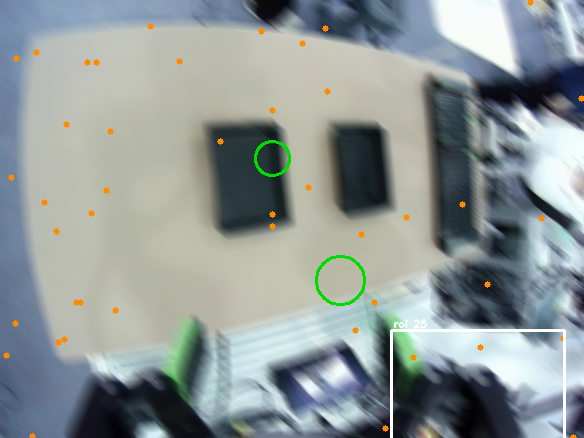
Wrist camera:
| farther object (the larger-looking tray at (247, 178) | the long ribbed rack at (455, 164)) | The long ribbed rack |
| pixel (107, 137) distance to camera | 19.0 in |
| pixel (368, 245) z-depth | 29.2 in |
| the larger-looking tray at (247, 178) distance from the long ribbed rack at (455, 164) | 23.5 in |
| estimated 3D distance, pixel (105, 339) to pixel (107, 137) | 14.1 in |
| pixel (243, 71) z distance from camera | 22.7 in |
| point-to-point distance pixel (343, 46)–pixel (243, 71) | 10.1 in |
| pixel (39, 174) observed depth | 17.0 in |
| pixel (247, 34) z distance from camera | 22.6 in |
